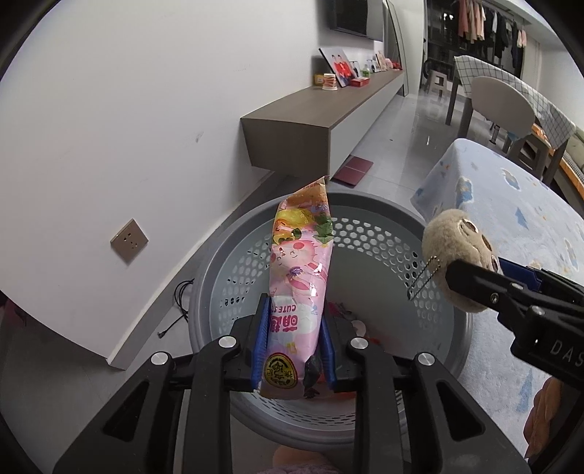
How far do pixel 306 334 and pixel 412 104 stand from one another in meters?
3.012

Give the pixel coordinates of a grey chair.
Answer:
(502, 106)

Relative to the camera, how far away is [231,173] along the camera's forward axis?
73.2 centimetres

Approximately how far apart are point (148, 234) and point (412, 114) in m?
2.423

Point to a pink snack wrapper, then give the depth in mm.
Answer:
(298, 287), 103 mm

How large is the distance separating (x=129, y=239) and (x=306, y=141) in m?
0.564

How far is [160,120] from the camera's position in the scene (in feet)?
1.392

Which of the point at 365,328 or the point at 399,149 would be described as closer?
the point at 365,328

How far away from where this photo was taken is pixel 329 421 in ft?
0.496

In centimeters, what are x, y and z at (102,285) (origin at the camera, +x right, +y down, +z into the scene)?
(-49.5, 10.7, 41.7)

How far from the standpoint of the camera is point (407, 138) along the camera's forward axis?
4.406 ft

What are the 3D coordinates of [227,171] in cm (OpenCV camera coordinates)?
(-22.2, -24.8, 71.2)

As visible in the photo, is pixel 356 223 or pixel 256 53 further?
pixel 256 53

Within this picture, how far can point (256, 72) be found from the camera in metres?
0.611

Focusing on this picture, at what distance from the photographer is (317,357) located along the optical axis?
87mm

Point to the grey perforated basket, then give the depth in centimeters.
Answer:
(369, 237), 28.2 centimeters

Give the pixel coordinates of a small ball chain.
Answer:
(423,279)

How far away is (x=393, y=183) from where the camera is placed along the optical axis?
986 millimetres

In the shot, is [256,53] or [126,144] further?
[256,53]

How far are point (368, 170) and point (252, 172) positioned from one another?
0.590 metres

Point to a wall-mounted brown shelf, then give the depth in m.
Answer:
(321,106), 0.688 m

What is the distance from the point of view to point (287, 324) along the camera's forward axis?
95mm
